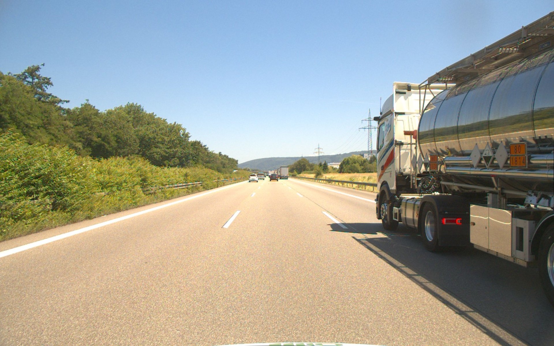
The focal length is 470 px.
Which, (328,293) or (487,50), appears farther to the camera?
(487,50)

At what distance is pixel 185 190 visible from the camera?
3380 centimetres

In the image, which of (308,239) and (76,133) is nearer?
(308,239)

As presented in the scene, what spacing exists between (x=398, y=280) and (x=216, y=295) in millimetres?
2658

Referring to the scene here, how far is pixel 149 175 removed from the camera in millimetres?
23195

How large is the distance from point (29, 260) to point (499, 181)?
8.57 metres

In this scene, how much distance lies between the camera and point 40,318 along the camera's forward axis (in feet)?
16.3

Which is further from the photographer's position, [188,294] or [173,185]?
[173,185]

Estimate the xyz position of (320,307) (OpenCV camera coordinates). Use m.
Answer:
(0.46, 1.54, 5.49)

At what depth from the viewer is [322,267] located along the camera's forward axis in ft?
25.5

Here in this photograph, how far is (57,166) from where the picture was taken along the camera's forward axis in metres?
13.9

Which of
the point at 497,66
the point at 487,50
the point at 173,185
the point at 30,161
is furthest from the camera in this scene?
the point at 173,185

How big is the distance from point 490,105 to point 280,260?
4.30m

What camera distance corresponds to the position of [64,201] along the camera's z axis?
1361 cm

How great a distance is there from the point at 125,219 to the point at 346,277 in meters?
10.4

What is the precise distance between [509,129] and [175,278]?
17.4 ft

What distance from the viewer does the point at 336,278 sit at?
6.96 meters

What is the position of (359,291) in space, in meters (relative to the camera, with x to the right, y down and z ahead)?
(1.04, 1.53, 6.17)

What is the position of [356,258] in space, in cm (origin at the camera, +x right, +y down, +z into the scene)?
(137, 156, 857)

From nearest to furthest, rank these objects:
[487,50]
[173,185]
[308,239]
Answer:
[487,50]
[308,239]
[173,185]

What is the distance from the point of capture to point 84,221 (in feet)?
47.7

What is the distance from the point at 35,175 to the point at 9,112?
5184 centimetres

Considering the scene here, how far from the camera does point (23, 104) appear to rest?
60323 mm
